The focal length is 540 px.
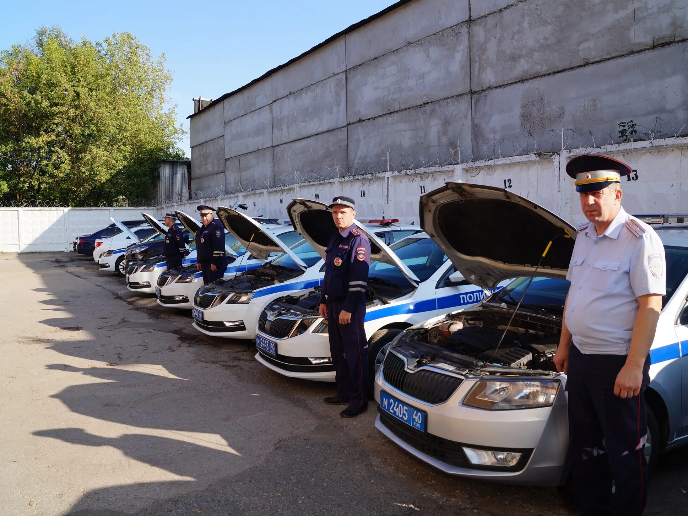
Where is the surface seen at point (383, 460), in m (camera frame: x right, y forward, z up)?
(0.28, 3.77, -1.43)

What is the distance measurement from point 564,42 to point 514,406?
9300mm

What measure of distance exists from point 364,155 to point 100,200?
2149 centimetres

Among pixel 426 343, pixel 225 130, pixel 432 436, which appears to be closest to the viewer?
pixel 432 436

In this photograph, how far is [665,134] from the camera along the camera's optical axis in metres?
8.59

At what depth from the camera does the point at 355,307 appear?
4.66 meters

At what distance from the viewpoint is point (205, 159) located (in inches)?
1021

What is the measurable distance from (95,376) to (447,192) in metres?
4.47

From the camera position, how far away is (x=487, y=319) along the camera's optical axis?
13.7ft

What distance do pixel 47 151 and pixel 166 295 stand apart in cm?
2406

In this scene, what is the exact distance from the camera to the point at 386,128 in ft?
47.5

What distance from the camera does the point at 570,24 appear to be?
998 centimetres

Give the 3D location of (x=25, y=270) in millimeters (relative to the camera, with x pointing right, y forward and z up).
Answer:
(-10791, 18446, -410)

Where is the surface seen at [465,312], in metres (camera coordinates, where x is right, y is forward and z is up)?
(0.98, 4.28, -0.44)

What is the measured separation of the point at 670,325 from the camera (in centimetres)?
319

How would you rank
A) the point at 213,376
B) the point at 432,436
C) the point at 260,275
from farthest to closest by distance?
1. the point at 260,275
2. the point at 213,376
3. the point at 432,436

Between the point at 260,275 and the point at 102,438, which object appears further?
the point at 260,275

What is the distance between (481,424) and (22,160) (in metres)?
32.2

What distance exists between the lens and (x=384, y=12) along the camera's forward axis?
1440cm

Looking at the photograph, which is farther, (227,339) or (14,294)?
(14,294)

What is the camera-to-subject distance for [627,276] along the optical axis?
2562 mm

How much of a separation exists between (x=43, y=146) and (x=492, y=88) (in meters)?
25.2

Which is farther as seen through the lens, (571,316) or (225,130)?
(225,130)
